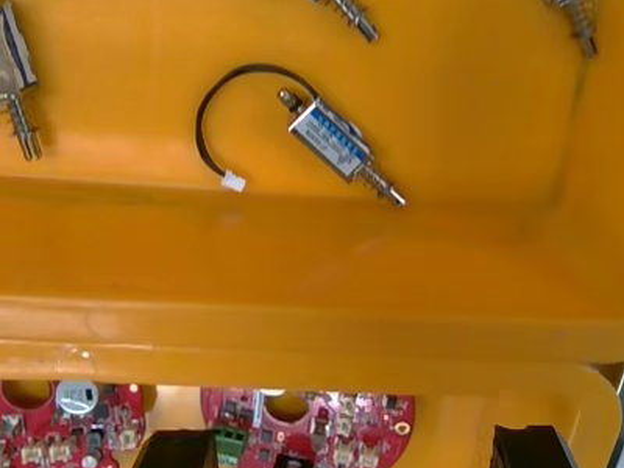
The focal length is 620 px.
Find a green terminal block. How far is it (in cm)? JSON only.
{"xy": [230, 448], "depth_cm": 25.6}
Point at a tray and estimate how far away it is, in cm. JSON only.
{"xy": [529, 195], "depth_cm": 23.9}
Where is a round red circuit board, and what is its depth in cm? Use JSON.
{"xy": [77, 439], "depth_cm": 25.1}
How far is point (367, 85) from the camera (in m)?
0.219
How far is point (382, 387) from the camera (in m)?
0.187
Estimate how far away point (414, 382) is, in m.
0.187
